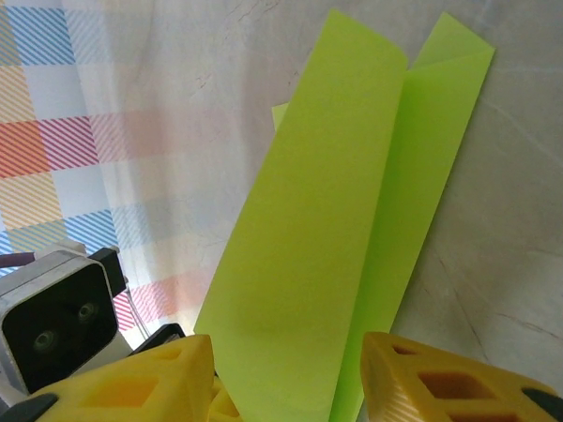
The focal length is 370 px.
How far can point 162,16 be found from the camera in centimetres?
21.1

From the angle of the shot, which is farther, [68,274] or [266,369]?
[68,274]

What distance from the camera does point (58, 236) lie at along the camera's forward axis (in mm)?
661

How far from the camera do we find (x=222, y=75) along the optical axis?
0.542ft

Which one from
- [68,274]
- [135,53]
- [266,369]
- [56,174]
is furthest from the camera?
[56,174]

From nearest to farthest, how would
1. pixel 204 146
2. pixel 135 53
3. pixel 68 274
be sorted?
1. pixel 68 274
2. pixel 204 146
3. pixel 135 53

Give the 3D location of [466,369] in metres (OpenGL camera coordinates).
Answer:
(0.036, -0.030, -0.070)

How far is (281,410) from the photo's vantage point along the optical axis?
11.4 centimetres

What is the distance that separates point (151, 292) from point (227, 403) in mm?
357

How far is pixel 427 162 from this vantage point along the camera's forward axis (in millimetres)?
84

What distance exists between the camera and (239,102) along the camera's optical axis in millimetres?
157

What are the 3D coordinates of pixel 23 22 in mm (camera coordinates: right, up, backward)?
(-415, 305, -590)

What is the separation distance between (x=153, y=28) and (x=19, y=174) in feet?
1.745

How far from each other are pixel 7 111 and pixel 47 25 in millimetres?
157

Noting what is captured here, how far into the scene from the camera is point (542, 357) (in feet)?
0.244

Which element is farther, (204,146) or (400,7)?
(204,146)

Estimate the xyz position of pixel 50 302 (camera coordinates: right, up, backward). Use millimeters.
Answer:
(-86, -34, -135)

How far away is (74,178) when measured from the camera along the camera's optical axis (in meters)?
0.662

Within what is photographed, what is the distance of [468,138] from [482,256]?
0.085 feet

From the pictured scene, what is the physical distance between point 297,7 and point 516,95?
0.235 ft

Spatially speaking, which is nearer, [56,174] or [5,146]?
[5,146]

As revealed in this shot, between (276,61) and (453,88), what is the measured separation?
0.070 metres

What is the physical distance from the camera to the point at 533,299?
0.073m
